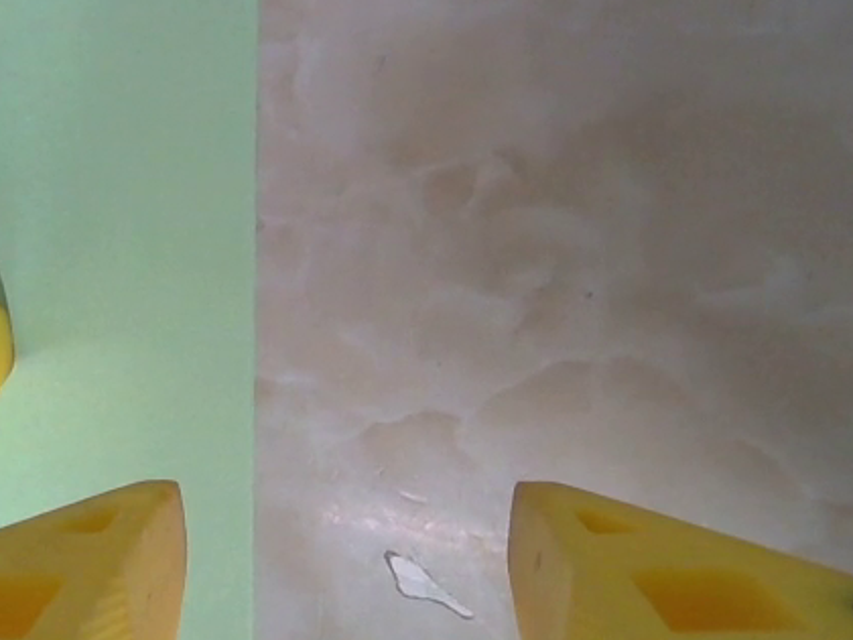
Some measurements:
> Work out whether, in its camera frame, the gripper shifts up or down to point straight at the paper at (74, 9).
up
> How far should you strafe to line up with the paper? Roughly is fine. Spell it out.
six centimetres to the left
> How far ahead of your fingertips is the paper, counting only the way the gripper faces? Roughly is fine. Spell it out.
ten centimetres
